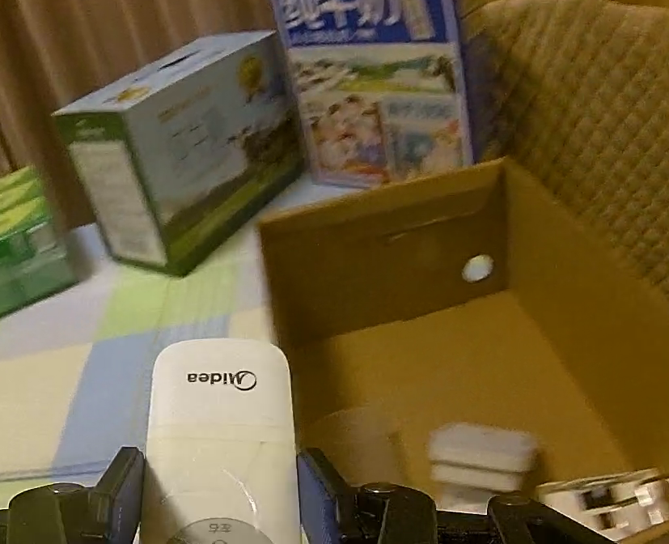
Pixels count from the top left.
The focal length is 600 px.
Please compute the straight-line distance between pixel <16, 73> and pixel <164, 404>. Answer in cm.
About 153.6 cm, straight-line.
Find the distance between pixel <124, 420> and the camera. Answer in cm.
That's 48.0 cm.
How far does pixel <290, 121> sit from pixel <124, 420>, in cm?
I'd say 45.8 cm.
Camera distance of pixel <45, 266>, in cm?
Its depth is about 64.7 cm.
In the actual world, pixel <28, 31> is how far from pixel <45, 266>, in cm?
Approximately 101.1 cm.
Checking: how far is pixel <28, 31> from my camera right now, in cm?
Maybe 132.1 cm.
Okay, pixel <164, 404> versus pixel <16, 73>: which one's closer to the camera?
Pixel <164, 404>.
